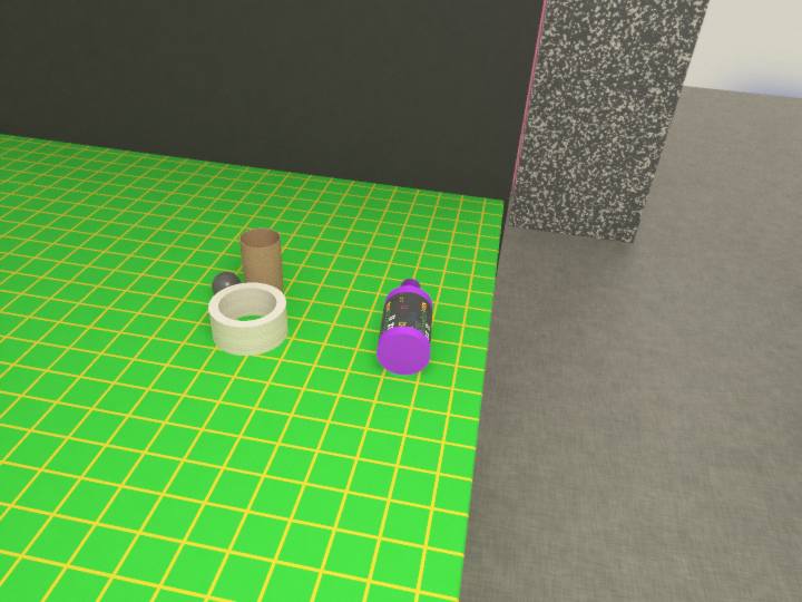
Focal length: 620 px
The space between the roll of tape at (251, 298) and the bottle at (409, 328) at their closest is 5.1 inches.
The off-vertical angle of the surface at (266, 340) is 0°.
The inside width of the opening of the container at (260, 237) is 2.1 inches.
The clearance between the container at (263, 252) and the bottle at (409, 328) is 6.2 inches.
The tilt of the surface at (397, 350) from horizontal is 90°.
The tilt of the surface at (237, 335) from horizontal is 90°.
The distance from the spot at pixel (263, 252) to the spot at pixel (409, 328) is 9.3 inches.
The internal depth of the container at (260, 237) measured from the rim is 3.8 inches.
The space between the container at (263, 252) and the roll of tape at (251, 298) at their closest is 0.3 inches.
